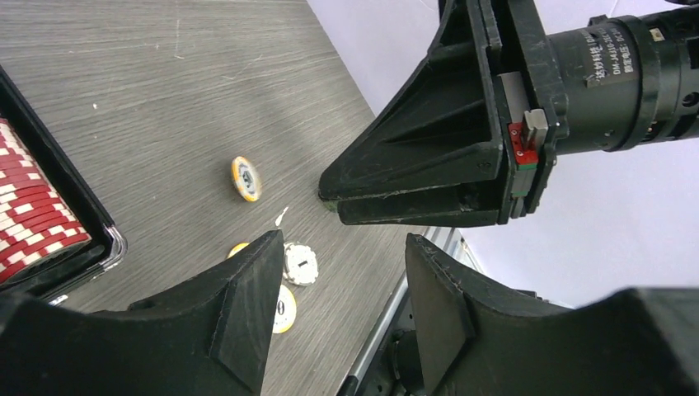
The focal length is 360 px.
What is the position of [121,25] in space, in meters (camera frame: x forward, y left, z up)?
(0.280, 0.181, 0.137)

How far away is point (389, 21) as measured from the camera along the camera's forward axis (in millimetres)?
511

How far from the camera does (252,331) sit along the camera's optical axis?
10.4cm

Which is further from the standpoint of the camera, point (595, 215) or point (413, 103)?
point (595, 215)

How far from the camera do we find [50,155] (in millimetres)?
183

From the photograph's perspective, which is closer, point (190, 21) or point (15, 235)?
point (15, 235)

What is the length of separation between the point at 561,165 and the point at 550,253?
0.151 m

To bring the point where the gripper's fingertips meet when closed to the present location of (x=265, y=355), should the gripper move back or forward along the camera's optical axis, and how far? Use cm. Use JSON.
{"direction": "back", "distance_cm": 2.9}

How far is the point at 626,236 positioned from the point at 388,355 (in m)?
0.399

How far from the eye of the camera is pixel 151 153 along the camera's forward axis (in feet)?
0.853

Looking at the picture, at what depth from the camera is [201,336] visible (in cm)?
6.9

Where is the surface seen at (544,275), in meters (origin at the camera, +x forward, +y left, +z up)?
(0.589, -0.324, -0.128)

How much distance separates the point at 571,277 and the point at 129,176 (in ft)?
2.039

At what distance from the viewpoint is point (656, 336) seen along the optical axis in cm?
3.2

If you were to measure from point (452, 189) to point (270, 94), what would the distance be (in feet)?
0.888

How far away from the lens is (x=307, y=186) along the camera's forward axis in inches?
14.84

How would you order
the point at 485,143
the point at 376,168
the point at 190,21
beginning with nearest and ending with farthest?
the point at 485,143
the point at 376,168
the point at 190,21

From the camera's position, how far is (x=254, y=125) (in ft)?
1.153

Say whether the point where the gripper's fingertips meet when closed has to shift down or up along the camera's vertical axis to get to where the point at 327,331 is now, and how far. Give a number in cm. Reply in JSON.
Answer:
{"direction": "down", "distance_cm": 10.2}

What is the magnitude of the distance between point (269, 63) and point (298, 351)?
30.6 cm

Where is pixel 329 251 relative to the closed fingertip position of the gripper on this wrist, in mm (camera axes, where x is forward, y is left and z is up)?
(216, 18, -35)

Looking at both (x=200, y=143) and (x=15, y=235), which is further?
(x=200, y=143)

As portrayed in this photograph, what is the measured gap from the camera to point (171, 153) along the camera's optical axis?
0.895 feet

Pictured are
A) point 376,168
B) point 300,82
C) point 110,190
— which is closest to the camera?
point 376,168

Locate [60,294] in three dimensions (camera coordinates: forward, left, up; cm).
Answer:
(16.5, 13.5, -4.5)

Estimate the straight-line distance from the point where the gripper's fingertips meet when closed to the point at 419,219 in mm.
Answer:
52

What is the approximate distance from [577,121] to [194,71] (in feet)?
0.991
